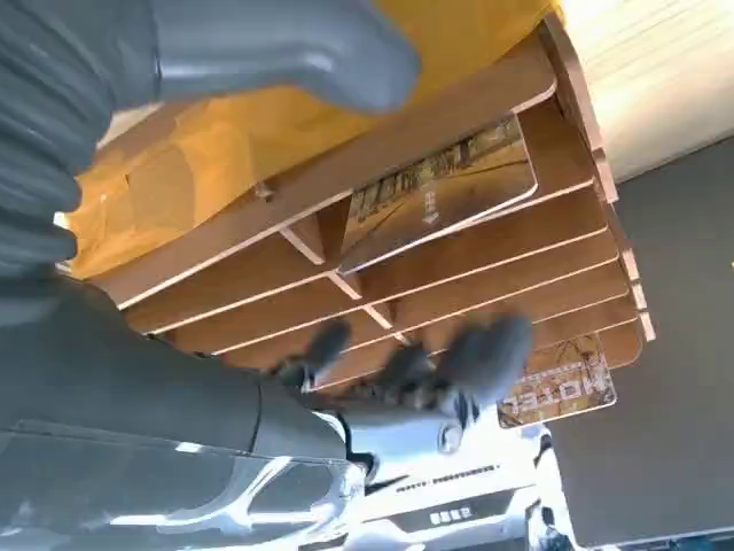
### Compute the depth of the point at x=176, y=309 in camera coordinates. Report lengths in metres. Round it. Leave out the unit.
0.21

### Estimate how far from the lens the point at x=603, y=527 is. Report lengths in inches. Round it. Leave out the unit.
10

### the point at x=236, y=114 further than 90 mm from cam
Yes

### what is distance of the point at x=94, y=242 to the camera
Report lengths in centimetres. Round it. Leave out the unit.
20

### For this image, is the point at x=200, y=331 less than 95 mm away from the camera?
No

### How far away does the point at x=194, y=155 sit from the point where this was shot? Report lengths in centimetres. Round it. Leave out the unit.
18

